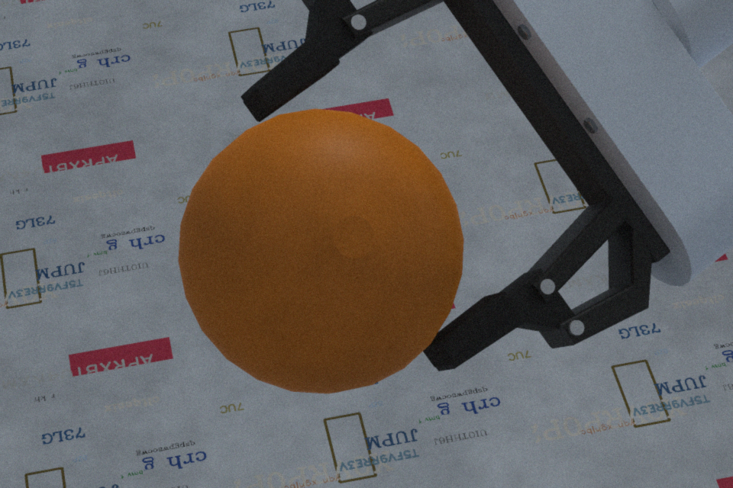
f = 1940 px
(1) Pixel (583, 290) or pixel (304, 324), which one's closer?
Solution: pixel (304, 324)
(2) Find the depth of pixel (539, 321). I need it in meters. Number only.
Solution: 0.57
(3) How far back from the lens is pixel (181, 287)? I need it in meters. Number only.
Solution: 1.73
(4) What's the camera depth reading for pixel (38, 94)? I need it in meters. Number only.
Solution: 1.90
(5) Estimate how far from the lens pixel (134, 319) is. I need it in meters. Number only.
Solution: 1.71
